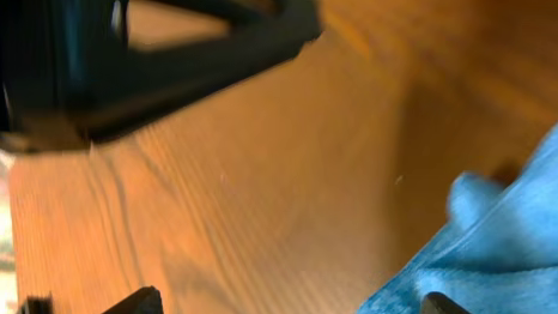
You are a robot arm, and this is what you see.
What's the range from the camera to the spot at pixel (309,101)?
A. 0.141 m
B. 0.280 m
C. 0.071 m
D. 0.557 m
B

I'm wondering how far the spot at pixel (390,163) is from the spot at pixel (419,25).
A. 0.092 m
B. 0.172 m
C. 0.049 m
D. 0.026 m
A

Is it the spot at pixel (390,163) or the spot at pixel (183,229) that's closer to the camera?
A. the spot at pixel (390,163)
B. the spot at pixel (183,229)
A

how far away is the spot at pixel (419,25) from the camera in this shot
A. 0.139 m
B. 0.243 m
B

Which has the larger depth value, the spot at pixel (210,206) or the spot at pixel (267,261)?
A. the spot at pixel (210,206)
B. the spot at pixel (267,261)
A

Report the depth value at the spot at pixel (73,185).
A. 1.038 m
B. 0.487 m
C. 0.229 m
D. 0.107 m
B

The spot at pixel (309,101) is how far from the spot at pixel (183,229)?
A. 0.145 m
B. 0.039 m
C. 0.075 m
A

